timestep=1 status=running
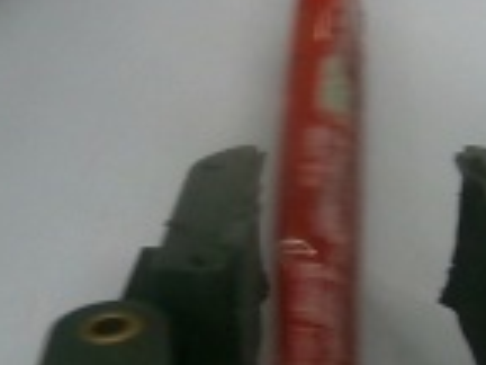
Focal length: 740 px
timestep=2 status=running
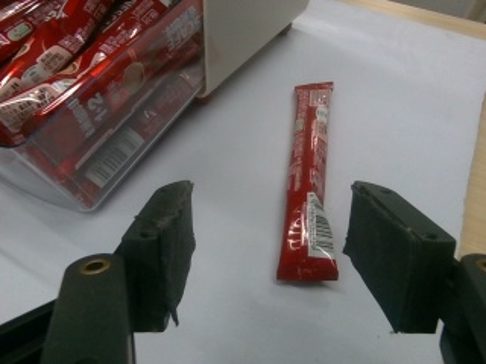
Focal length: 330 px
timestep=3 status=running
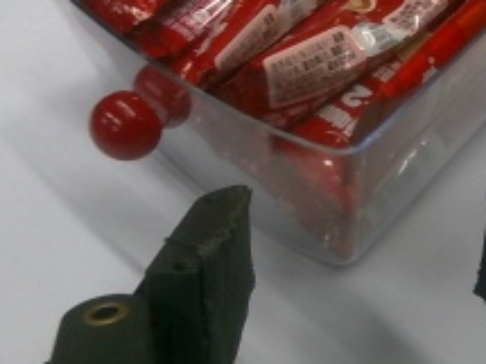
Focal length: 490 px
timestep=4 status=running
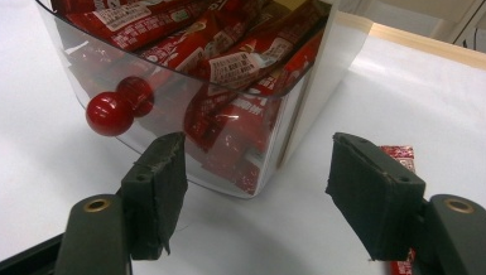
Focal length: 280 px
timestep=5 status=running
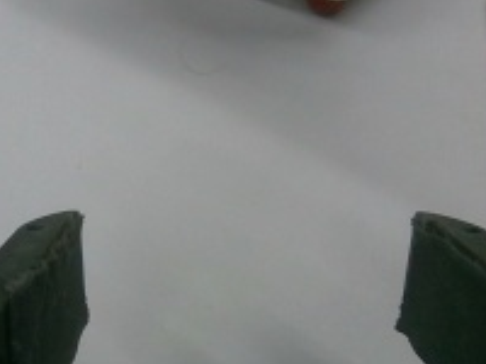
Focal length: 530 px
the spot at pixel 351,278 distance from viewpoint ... 0.14 m
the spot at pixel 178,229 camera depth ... 0.15 m
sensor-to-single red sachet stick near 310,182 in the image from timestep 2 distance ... 0.17 m
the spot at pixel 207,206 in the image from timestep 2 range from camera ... 0.18 m
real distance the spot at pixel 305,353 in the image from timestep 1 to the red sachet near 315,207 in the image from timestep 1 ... 0.02 m
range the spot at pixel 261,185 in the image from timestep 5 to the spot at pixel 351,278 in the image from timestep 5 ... 0.04 m
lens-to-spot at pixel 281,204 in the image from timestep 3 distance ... 0.12 m
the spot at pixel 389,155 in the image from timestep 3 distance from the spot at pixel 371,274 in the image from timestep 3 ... 0.05 m
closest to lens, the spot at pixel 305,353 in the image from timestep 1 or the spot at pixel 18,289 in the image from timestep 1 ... the spot at pixel 305,353 in the image from timestep 1
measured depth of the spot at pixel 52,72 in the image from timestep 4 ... 0.20 m
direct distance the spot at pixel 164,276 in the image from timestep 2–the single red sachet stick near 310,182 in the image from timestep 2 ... 0.11 m
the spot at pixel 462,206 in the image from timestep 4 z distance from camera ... 0.07 m
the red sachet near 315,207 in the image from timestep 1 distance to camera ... 0.10 m
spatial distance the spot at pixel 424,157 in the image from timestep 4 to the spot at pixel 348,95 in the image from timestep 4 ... 0.07 m
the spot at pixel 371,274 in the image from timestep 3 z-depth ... 0.14 m
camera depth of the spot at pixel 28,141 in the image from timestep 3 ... 0.17 m
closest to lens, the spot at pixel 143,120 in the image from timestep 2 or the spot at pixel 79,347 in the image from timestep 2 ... the spot at pixel 79,347 in the image from timestep 2
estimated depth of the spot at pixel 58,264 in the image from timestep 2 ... 0.15 m
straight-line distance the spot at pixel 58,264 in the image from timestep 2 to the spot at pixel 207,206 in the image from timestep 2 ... 0.08 m
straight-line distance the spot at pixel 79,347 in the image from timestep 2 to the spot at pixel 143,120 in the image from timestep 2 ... 0.14 m
